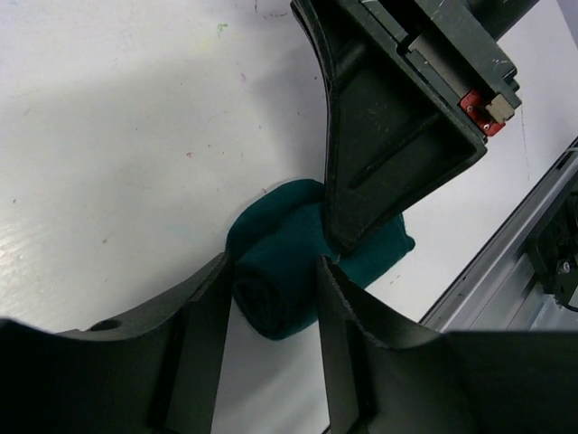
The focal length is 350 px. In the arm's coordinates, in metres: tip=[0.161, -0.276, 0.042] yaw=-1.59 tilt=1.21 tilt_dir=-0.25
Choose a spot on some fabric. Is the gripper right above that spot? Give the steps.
Fabric: pixel (275, 240)
Where the gripper would land: (272, 261)
Error right in the image ≈ 0.005 m
Error up in the image ≈ 0.011 m
Image right, in the arm's axes = (cos(yaw), sin(yaw)) = (cos(-1.59), sin(-1.59)) = (-0.019, -1.000)
Image up, in the arm's axes = (-sin(yaw), cos(yaw)) = (1.000, -0.019)
Move = error right × image right + error up × image up = 0.005 × (-0.019, -1.000) + 0.011 × (1.000, -0.019) = (0.011, -0.005) m
Goal = tip + move = (0.161, -0.276) + (0.011, -0.005) = (0.172, -0.281) m
Distance to move = √(0.011² + (-0.005)²) = 0.012 m
Lined up (within 0.02 m)? 0.012 < 0.02, so yes
